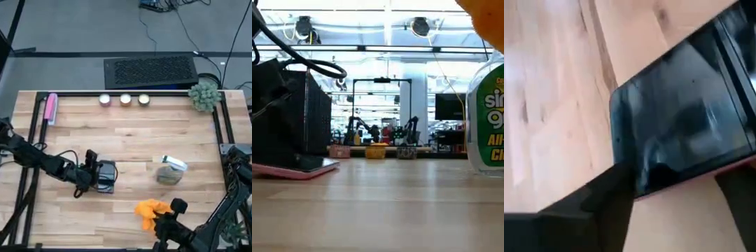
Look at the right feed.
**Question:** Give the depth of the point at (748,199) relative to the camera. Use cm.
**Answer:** 7.6 centimeters.

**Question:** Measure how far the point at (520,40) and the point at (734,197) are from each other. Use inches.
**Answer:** 12.0 inches.

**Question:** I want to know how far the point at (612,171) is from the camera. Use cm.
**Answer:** 8.9 centimeters.

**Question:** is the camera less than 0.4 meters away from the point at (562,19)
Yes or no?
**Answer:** Yes.

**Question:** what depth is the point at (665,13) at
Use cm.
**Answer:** 14.6 centimeters.

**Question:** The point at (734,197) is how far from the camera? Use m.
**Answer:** 0.088 meters.

